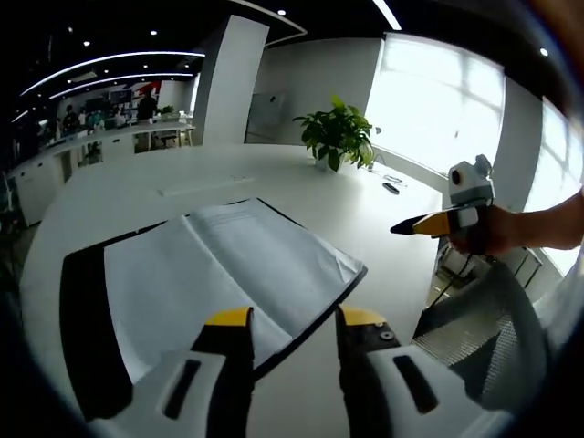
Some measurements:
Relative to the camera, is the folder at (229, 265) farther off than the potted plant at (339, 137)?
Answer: No.
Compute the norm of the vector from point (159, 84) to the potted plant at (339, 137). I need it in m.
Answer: 7.078 meters.
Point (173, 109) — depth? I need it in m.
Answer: 3.815 meters.
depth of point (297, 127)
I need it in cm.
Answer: 291.2 centimeters.
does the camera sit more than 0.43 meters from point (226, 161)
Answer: Yes.
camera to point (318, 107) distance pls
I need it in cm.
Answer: 258.2 centimeters.
